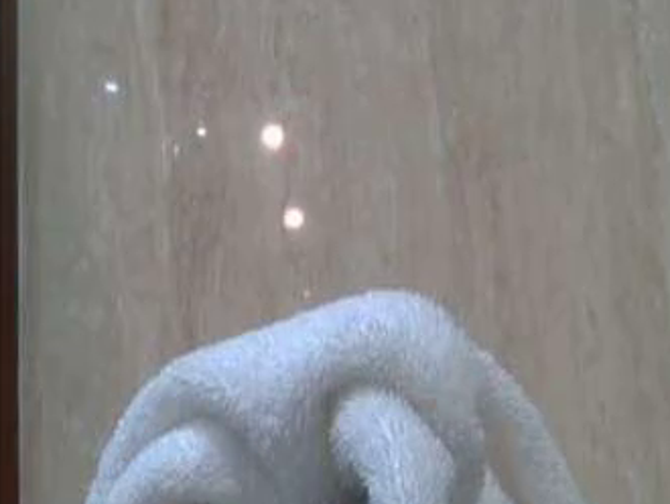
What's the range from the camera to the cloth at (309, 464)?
Somewhere near 18.4 cm.
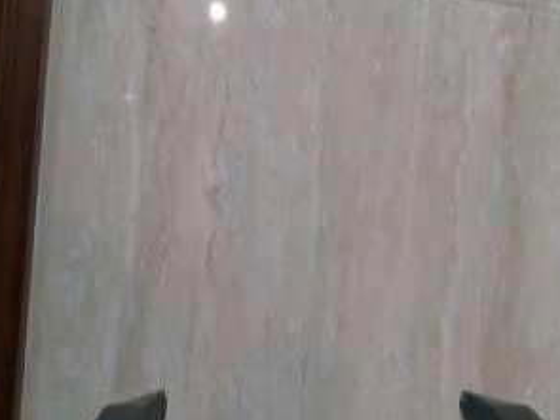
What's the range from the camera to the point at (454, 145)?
Somewhere near 52.9 cm.
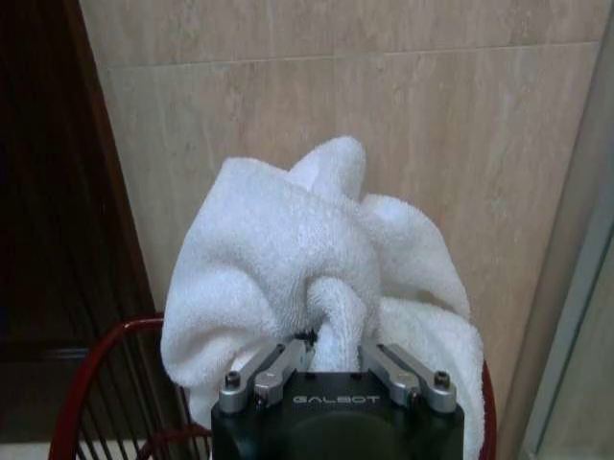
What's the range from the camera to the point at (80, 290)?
Somewhere near 52.8 cm.
